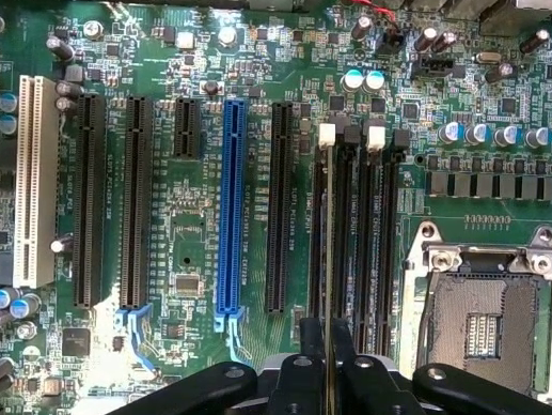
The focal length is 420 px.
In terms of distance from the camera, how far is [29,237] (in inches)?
6.81

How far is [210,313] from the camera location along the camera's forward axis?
0.189m

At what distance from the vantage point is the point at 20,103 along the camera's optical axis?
171mm

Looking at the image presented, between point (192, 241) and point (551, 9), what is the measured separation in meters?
0.174

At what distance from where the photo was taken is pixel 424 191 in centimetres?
18.8

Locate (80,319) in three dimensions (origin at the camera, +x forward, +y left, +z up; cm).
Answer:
(18.8, 8.6, -4.9)

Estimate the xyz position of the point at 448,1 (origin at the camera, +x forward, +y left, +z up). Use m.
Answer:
(0.179, -0.076, 0.090)

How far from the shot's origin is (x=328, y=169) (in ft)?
0.584

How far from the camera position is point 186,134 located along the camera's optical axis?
0.180 meters

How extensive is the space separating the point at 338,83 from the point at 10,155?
5.75 inches

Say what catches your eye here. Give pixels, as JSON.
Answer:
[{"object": "ram", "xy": [328, 261]}]

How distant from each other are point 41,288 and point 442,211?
0.182 meters

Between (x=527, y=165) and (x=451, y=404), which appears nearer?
(x=451, y=404)

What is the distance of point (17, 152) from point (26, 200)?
0.98 inches

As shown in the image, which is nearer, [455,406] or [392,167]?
[455,406]

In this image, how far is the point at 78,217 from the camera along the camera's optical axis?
18.0 centimetres

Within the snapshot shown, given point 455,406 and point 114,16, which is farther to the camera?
point 114,16

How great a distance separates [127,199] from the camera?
0.184 m
